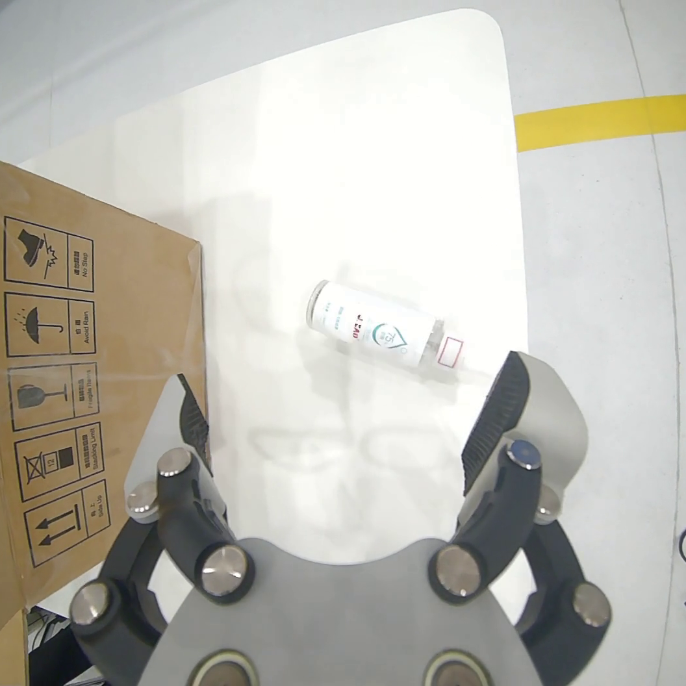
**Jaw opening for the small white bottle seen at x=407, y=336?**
39 mm

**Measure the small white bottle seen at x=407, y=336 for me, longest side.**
112 mm

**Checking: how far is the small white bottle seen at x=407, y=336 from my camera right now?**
205 mm

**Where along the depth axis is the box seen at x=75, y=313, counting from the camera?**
183 mm

